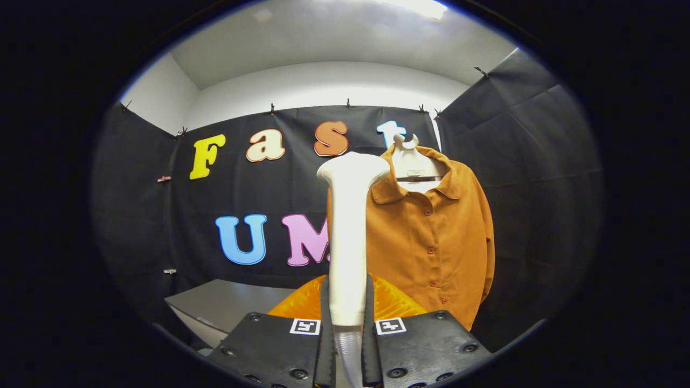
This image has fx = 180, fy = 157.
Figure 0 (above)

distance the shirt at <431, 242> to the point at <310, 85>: 55.4 inches.
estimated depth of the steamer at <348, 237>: 5.0 inches.
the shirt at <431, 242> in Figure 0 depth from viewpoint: 14.2 inches.
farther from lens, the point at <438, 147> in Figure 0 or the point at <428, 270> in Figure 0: The point at <438, 147> in Figure 0.
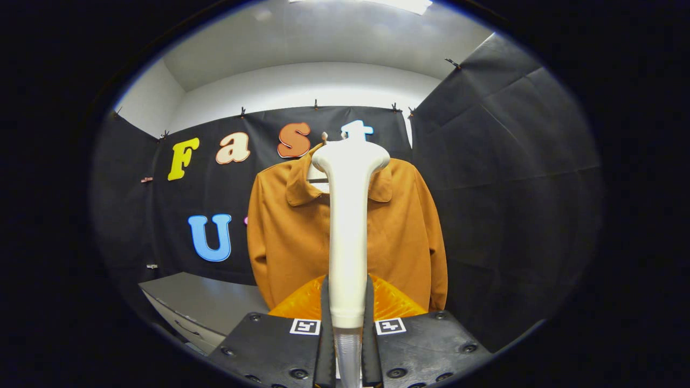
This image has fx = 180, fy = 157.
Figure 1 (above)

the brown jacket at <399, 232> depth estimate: 14.0 inches.
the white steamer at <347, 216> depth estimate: 5.1 inches.
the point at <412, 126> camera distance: 43.7 inches.
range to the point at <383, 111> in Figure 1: 43.9 inches.
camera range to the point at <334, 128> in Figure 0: 39.1 inches.
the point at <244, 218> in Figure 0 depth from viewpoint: 32.4 inches.
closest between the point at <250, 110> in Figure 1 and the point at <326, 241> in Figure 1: The point at <326, 241> in Figure 1.
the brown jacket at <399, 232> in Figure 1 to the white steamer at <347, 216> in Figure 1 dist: 10.2 inches.
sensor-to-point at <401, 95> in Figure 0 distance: 44.9 inches.
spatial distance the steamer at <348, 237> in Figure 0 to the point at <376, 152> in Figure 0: 37.8 inches.
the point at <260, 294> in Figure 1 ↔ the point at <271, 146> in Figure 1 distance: 34.9 inches.
